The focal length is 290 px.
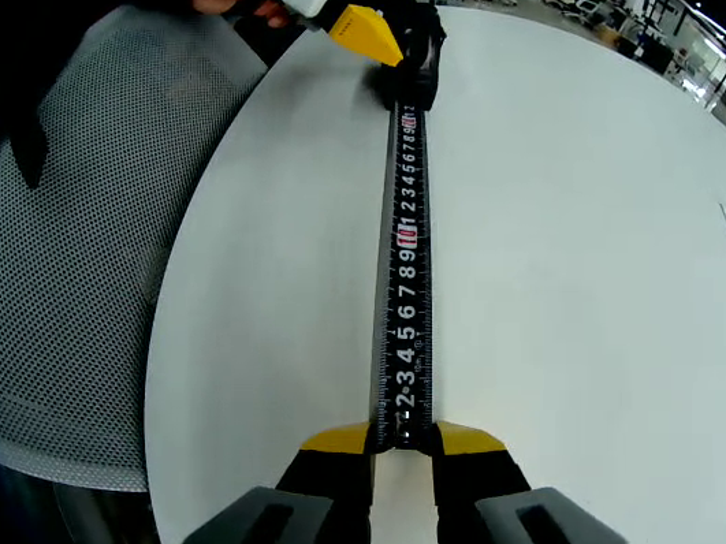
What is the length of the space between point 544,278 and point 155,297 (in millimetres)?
279

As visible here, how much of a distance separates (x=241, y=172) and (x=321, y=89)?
0.117 meters

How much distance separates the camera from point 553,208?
0.157 m

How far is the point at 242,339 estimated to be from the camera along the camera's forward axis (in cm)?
14.9

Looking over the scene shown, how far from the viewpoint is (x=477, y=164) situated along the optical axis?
0.579 feet

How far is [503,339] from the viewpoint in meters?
0.130

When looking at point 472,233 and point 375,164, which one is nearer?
point 472,233

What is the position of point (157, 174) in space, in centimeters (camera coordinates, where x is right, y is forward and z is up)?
(-18.4, 19.9, 8.8)

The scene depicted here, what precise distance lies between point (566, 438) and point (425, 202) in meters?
0.149

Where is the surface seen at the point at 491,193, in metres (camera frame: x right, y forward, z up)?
(0.080, 0.166, 0.051)

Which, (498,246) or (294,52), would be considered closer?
(498,246)

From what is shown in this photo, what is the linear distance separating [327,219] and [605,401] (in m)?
0.196

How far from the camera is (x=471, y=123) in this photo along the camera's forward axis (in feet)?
0.639

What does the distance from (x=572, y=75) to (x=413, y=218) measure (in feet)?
1.116

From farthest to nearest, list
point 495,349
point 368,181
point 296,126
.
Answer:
point 296,126, point 368,181, point 495,349

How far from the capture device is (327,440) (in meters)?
0.085

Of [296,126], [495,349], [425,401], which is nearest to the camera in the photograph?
[425,401]

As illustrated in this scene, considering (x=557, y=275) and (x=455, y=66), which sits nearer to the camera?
(x=557, y=275)

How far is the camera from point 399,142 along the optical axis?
0.560ft

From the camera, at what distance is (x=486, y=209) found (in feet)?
0.529

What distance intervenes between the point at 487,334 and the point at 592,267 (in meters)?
0.086

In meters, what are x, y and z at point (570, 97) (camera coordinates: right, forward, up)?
(0.215, 0.210, 0.196)

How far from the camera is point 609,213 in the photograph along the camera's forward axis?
0.493 feet
